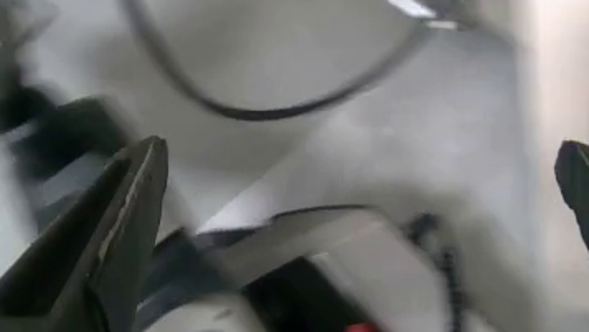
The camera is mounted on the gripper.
<question>Need depth of the surface at (279, 128) from the camera. Give it in cm. Tell me briefly.</question>
<answer>Roughly 104.0cm from the viewpoint.</answer>
<question>At which pixel can you see a pale floor, and how far away, in cm?</question>
<answer>(462, 203), 87.6cm</answer>
<question>What's the range from the camera to the surface at (513, 217)? Give it in cm. Tell me briefly.</question>
<answer>Maybe 83.0cm.</answer>
